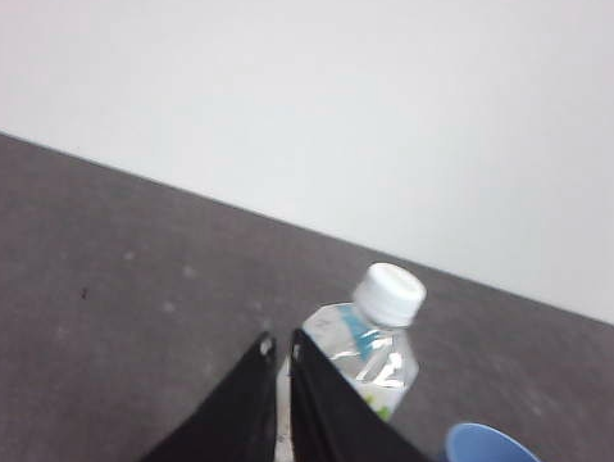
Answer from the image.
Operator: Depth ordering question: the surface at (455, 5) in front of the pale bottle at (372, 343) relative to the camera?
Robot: no
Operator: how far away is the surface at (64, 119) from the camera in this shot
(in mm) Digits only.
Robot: 701
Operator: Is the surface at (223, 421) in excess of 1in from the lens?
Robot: yes
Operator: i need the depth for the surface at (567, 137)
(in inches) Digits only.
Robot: 31.6
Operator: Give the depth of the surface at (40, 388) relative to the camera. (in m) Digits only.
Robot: 0.413
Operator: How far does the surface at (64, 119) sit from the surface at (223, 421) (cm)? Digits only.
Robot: 69.8
